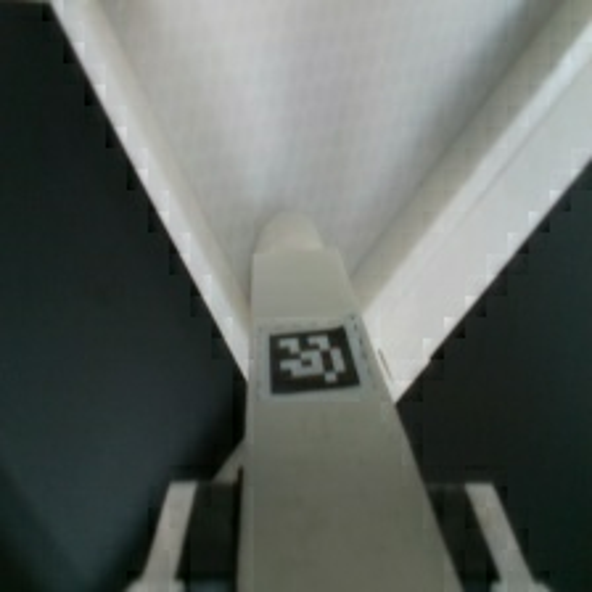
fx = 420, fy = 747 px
Distance from camera to the point at (83, 543) minus distance to the point at (294, 33): what is it in mm? Tell me briefly.
Looks like 31 millimeters.
whether the point at (207, 54) is farther from the viewer than the point at (447, 363)
(Y/N)
N
From where this photo was taken, how far away is the point at (188, 210) in mm? Answer in a sentence.
I'd say 158 millimeters.
Guess how far the point at (466, 117) is from the lens. (in mm) Tell me briefly.
Roughly 185 millimeters from the viewpoint.
Find the distance between the point at (379, 220) and the camera. (in mm) Answer in a sentence.
It's 188 millimeters away.
What's the distance between the point at (466, 117) and the point at (294, 33) in mm? Tell me briefly.
Somewhere around 79 millimeters.
Quick check: how far is the point at (447, 363) from the point at (379, 220) in mm? Tell me briefly.
Around 58 millimeters, point to point.
